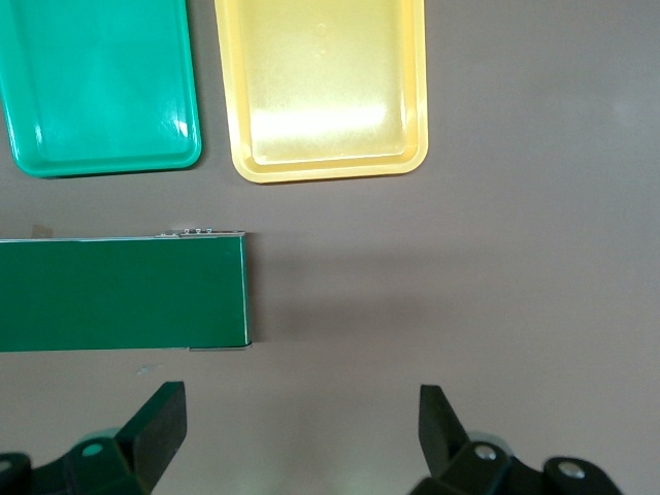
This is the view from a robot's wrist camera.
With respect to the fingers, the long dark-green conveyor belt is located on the left.
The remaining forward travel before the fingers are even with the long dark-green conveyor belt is 35.8 centimetres.
